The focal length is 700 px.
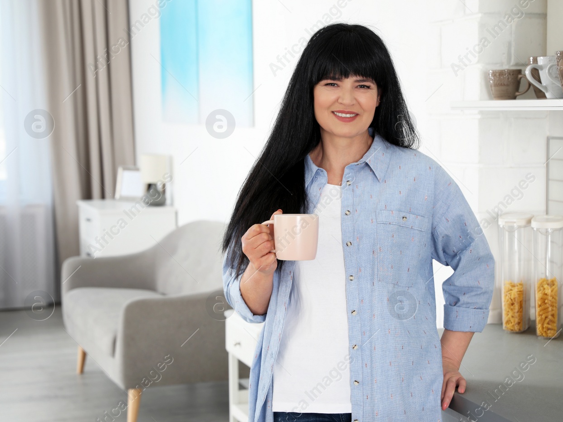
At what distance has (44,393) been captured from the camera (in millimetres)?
3541

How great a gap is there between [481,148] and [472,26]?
323 millimetres

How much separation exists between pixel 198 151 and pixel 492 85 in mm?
2639

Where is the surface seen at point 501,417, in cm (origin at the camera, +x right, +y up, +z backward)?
(41, -38, -127)

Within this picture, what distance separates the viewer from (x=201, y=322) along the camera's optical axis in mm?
3031

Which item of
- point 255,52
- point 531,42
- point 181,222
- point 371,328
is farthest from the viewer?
point 181,222

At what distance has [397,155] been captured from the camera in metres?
1.35

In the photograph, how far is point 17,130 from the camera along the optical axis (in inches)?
211

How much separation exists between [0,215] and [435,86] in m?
4.24

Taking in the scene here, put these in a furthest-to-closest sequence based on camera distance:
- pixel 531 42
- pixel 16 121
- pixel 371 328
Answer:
pixel 16 121 → pixel 531 42 → pixel 371 328

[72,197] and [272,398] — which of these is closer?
[272,398]

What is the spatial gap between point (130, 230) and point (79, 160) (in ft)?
4.10

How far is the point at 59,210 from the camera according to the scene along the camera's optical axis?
5434 mm

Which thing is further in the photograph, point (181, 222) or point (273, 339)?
point (181, 222)

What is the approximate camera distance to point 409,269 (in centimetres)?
131

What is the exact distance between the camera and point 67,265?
155 inches

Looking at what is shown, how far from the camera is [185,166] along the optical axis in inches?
175

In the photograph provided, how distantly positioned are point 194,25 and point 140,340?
2006 millimetres

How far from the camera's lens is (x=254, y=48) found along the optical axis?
140 inches

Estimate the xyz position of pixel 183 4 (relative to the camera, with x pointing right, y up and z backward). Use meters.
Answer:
(-0.59, 1.25, -4.26)

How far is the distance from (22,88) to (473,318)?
4769 mm

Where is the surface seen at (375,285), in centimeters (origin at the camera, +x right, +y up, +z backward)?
(17, -14, -128)

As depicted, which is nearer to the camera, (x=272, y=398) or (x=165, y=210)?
(x=272, y=398)
